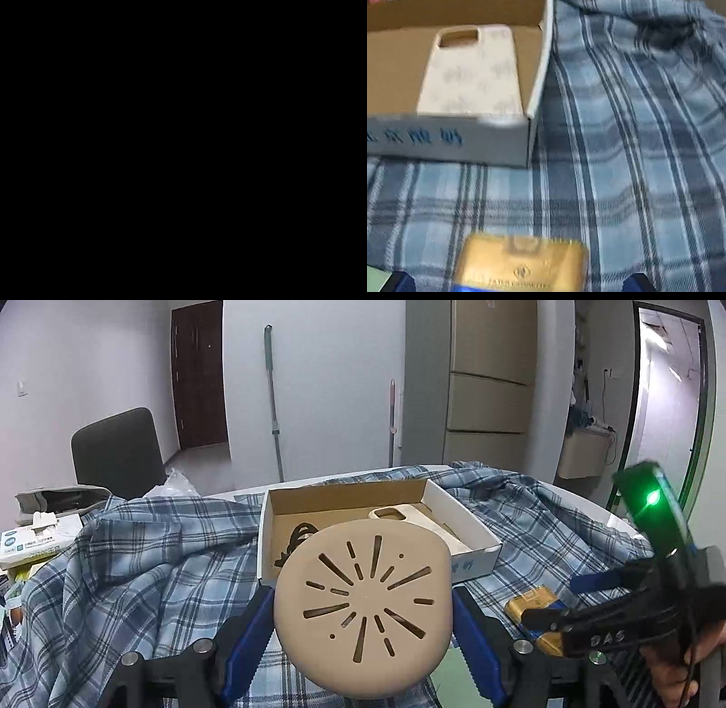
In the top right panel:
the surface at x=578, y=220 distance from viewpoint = 163 millimetres.
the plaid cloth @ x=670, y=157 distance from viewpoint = 197 millimetres.
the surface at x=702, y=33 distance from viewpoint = 233 millimetres.
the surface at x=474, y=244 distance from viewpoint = 135 millimetres.
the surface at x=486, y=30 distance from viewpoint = 276 millimetres.
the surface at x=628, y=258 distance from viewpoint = 144 millimetres.
